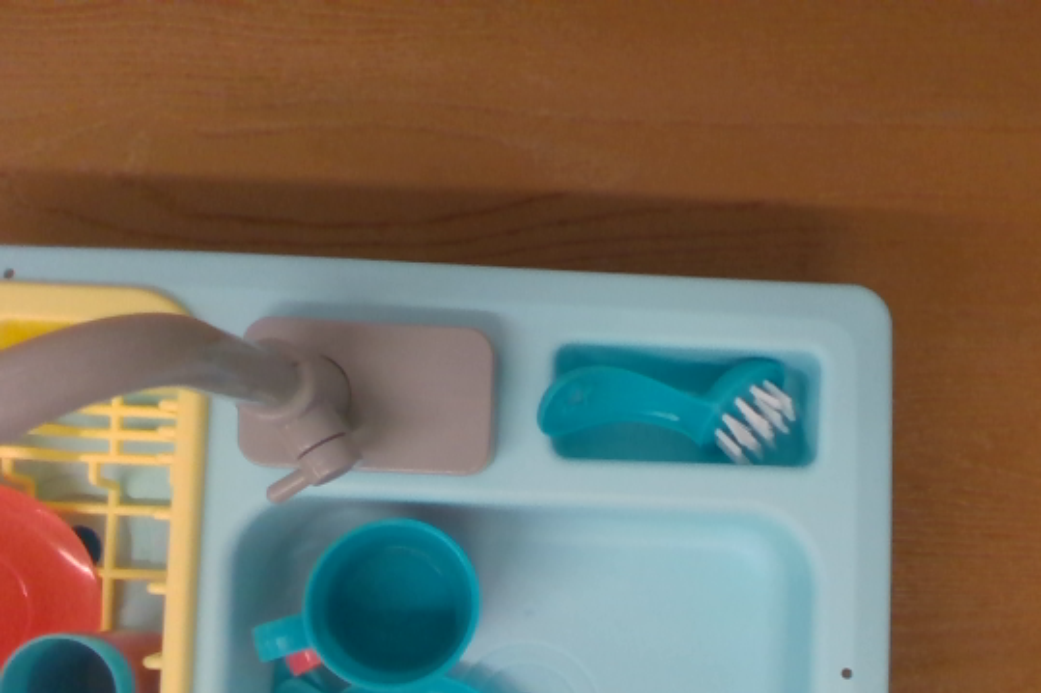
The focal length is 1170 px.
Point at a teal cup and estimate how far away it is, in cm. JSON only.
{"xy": [393, 603], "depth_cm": 44.2}
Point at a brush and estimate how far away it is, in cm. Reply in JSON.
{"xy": [667, 412], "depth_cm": 41.5}
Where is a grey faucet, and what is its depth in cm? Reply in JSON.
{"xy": [194, 367], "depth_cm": 28.2}
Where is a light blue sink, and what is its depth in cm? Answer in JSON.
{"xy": [850, 578], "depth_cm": 40.3}
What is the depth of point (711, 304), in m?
0.41
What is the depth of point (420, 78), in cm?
50.7
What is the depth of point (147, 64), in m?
0.51
